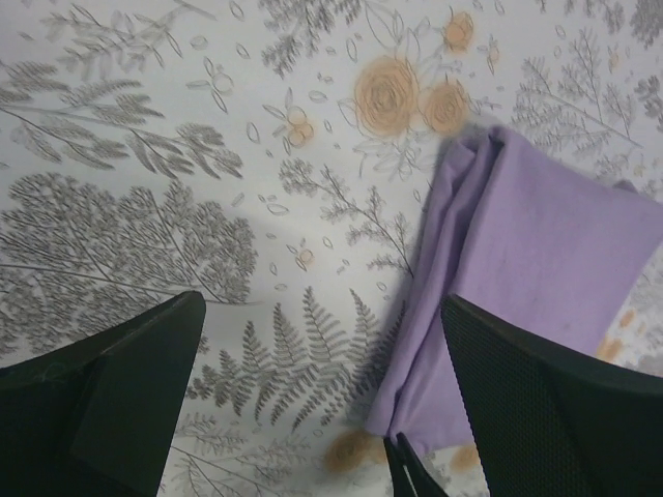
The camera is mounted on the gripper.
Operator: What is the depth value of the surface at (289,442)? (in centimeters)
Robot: 26.1 cm from the camera.
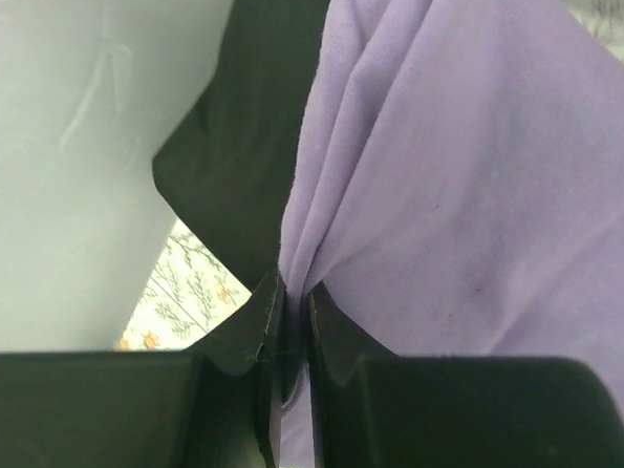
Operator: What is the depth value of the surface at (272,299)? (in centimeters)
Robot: 11.3 cm from the camera.
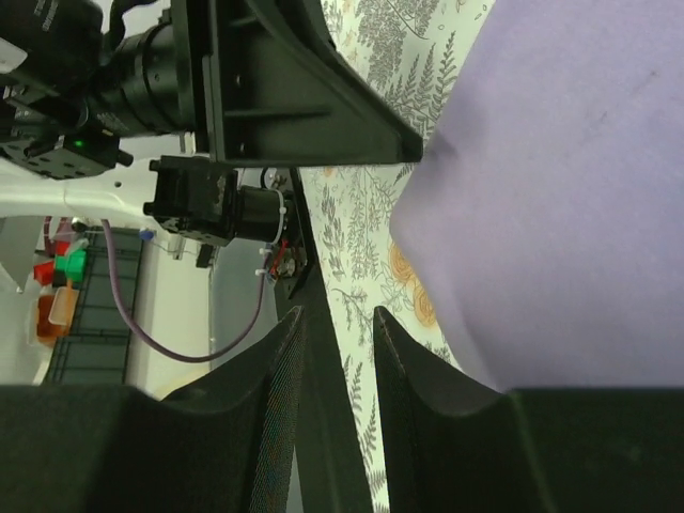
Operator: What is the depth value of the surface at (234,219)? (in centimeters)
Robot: 45.6 cm from the camera.
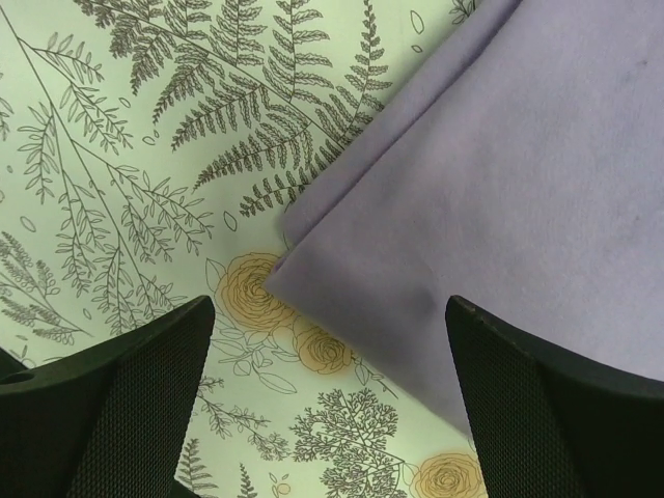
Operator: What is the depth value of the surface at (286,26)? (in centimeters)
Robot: 15.4 cm from the camera.
